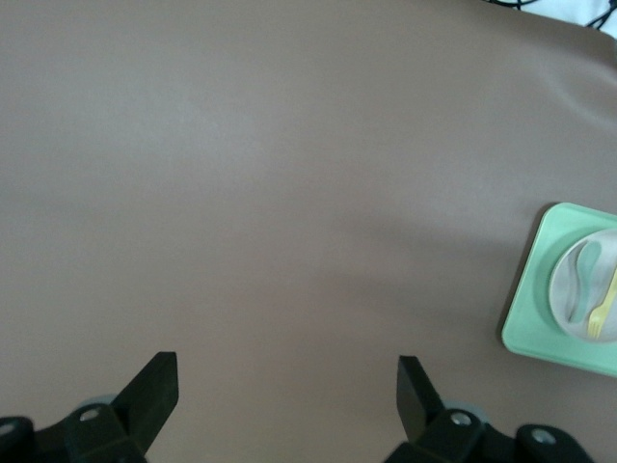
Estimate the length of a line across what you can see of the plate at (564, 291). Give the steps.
Physical size: about 17.4 cm
Edges: (582, 238), (582, 339)
Size in the image = 339 - 238 = 101 px
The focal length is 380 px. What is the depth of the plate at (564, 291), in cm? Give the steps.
Depth = focal length * physical size / size in the image = 380 * 17.4 / 101 = 65.5 cm
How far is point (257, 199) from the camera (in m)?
0.595
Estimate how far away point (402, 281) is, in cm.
62.3
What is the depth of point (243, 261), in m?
0.608
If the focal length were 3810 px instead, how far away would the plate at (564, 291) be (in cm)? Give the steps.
Depth = focal length * physical size / size in the image = 3810 * 17.4 / 101 = 656.4 cm
